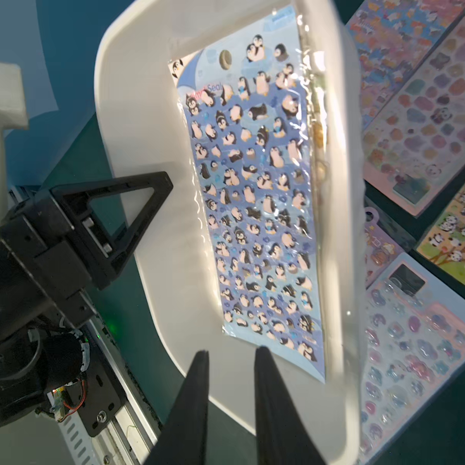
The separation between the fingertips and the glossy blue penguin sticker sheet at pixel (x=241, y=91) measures 14.5 centimetres.
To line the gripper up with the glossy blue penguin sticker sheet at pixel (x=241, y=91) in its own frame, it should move 0.6 centimetres to the right and 8.3 centimetres up.
